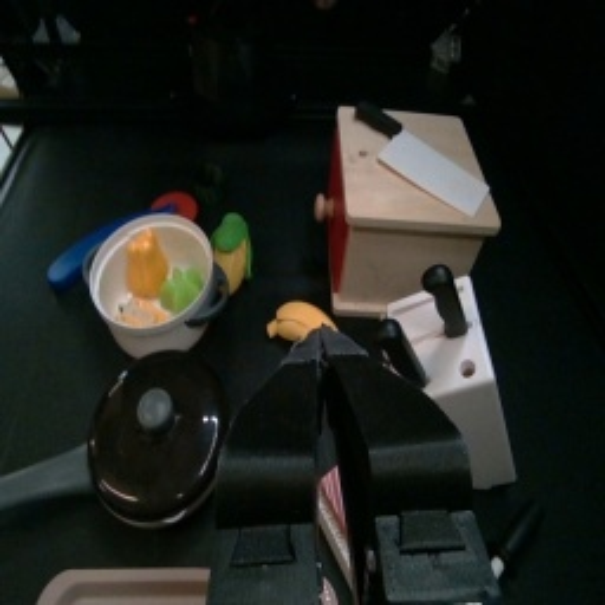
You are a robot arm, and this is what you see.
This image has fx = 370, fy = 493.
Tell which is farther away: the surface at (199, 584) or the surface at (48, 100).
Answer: The surface at (48, 100).
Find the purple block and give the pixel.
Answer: There isn't a purple block in this view.
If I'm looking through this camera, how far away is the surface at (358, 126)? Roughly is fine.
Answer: 40 cm.
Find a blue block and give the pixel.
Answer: I can't find the blue block in this picture.
